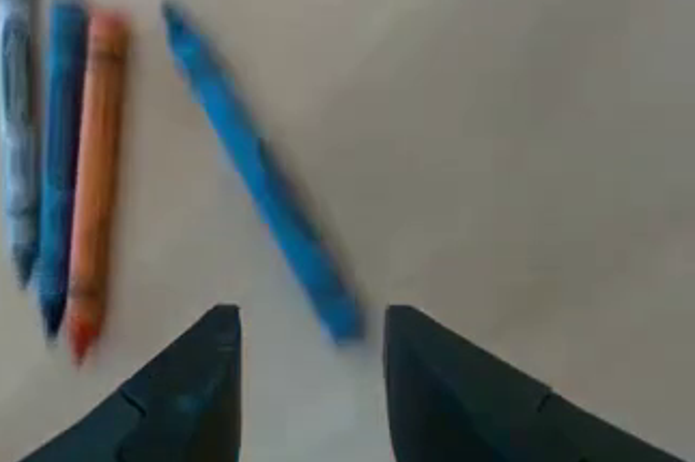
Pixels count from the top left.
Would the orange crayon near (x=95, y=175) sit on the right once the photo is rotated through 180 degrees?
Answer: yes
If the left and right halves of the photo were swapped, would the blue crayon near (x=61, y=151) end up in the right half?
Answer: yes
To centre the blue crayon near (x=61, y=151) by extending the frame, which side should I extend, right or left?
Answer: left
